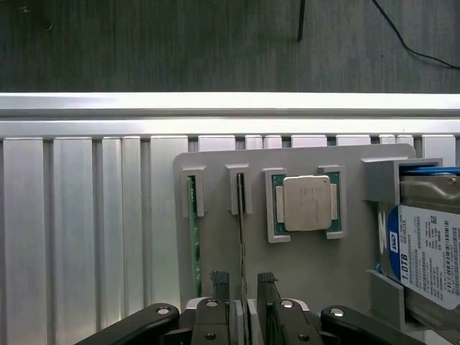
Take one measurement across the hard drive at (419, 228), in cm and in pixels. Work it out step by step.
Physical span ≈ 10.6 cm
Opposite edges: (419, 168), (419, 320)
Span in pixels = 320 - 168 = 152 px
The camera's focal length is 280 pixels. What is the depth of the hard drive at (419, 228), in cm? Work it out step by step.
Depth = focal length * physical span / span in pixels = 280 * 10.6 / 152 = 19.5 cm
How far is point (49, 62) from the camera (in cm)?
103.1
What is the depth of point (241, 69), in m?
1.087
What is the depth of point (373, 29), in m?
1.134
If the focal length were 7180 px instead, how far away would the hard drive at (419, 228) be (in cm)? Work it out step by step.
Depth = focal length * physical span / span in pixels = 7180 * 10.6 / 152 = 500.7 cm
